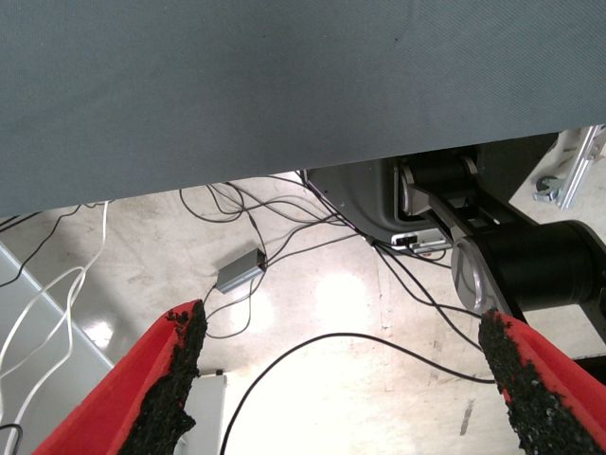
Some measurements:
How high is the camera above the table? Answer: The lens's height over the table is 19.9 cm.
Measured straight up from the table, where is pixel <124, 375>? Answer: Pixel <124, 375> is 16.0 cm above the table.
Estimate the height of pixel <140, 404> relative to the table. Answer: Relative to the table, the height of pixel <140, 404> is 16.5 cm.
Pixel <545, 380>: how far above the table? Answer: Pixel <545, 380> is 16.6 cm above the table.
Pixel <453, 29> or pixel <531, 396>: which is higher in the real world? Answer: The one that's higher is pixel <531, 396>.
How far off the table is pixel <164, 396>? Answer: Measured up from the table, pixel <164, 396> is at 16.1 cm.
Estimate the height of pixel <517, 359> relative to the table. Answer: Measured up from the table, pixel <517, 359> is at 15.9 cm.
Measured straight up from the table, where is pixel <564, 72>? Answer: Measured up from the table, pixel <564, 72> is at 0.0 cm.
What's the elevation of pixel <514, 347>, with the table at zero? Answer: Pixel <514, 347> is 15.6 cm above the table.
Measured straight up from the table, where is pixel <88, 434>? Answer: Pixel <88, 434> is 16.9 cm above the table.
